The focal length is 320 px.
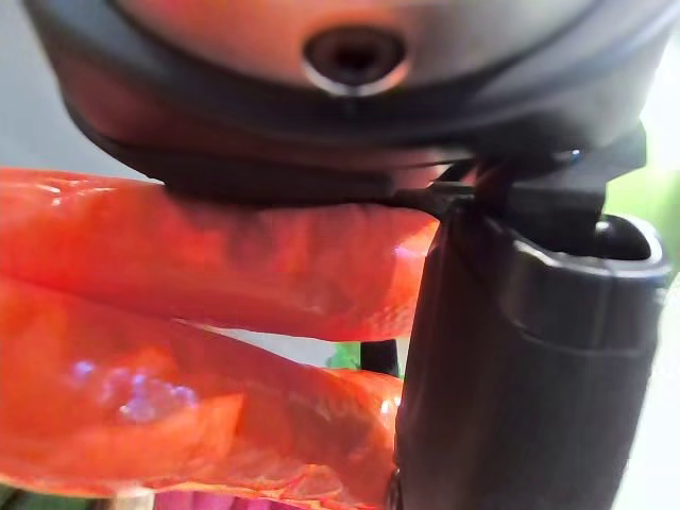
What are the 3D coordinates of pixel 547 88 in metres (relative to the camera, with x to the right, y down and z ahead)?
(0.027, -0.025, 0.044)

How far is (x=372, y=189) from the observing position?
0.068 meters

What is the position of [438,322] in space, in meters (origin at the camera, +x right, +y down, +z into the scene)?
(0.017, 0.010, 0.063)

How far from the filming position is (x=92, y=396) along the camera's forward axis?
62 millimetres

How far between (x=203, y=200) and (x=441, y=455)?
7.3 centimetres

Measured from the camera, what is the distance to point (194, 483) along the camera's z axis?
70mm

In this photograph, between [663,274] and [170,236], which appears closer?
[663,274]

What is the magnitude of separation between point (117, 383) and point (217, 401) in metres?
0.020

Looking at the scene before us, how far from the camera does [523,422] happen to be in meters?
0.051

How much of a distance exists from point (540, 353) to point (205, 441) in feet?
0.223

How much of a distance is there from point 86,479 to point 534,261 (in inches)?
3.64

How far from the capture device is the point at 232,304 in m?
0.074

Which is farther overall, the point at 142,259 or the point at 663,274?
the point at 142,259

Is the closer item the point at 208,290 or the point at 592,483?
the point at 592,483

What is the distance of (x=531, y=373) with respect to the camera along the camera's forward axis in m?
0.049

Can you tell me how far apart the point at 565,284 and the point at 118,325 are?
0.085 metres

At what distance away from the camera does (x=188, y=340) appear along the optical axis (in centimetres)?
7.4

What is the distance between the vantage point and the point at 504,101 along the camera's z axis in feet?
0.147

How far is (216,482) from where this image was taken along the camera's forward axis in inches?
2.82

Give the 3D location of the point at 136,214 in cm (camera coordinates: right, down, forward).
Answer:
(-4.6, -1.2, 6.8)
